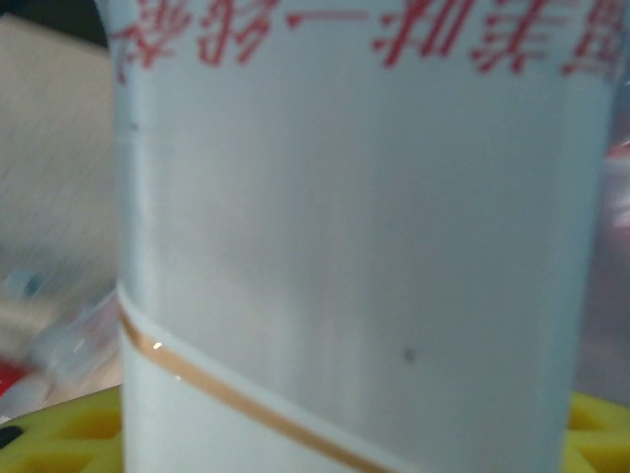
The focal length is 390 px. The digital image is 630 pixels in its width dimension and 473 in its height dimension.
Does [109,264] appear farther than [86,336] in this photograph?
Yes

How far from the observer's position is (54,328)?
32.1 centimetres

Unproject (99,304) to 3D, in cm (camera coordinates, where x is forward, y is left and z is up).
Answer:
(33.6, 19.0, -5.7)

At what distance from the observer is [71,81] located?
1.796ft

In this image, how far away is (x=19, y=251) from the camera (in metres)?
0.412

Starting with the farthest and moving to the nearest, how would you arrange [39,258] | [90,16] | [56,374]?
[90,16] > [39,258] > [56,374]

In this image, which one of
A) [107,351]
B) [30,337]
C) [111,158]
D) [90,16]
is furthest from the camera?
[90,16]

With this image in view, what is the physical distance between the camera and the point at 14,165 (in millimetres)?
466

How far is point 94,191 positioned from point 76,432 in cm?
46.8

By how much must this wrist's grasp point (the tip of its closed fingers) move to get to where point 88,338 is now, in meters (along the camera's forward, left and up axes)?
(0.228, 0.194, -0.048)

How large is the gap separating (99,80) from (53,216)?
0.237 meters

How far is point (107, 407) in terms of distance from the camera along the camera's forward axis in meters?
0.068

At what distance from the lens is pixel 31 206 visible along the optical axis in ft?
1.447

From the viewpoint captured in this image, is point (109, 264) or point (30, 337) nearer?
point (30, 337)

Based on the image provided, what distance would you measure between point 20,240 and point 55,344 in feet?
0.569

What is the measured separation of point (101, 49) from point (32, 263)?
0.367m

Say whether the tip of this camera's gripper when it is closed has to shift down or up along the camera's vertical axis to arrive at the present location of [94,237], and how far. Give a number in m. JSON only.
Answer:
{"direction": "up", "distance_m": 0.037}

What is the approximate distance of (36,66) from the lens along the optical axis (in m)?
0.555

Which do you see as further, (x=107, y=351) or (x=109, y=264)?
(x=109, y=264)

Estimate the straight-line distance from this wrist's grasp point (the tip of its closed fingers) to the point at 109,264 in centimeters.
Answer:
39.4

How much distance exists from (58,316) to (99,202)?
0.141 metres

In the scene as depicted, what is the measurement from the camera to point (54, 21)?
0.579m

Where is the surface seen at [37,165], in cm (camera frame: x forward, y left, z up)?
(47.0, 34.3, 9.3)

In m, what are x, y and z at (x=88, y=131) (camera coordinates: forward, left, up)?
(0.505, 0.302, 0.144)

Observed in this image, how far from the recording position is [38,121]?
505 millimetres

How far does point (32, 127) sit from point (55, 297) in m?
0.253
